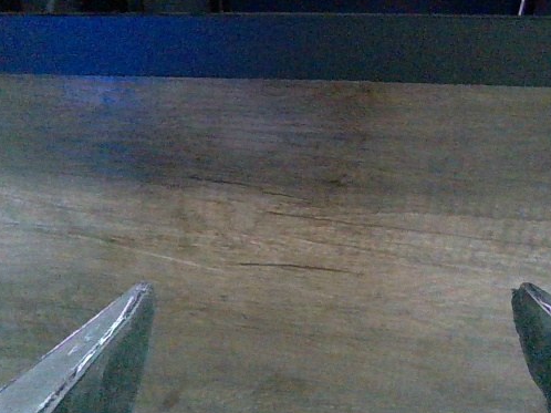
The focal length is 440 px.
Along the camera's viewing axis, the spot at column 507, row 258 is 10 inches out.
The picture puts the spot at column 309, row 158 at a depth of 10 inches.
The distance separating the spot at column 309, row 158 and the spot at column 288, row 320 is roughly 4 inches.
